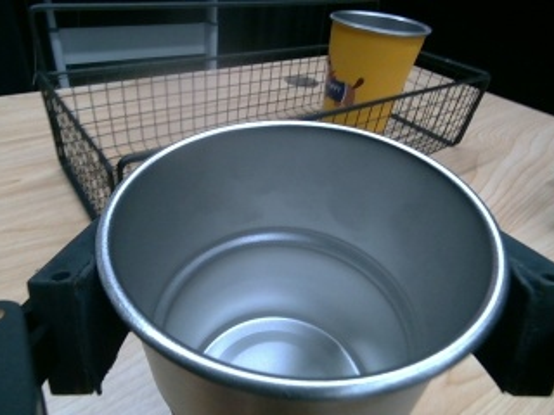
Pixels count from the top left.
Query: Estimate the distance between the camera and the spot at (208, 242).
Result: About 4 in.
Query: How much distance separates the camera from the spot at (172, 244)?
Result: About 4 in.
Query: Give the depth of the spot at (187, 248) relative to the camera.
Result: About 4 in.
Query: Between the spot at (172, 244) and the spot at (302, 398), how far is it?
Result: About 2 in.
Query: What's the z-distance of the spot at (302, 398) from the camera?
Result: About 2 in.
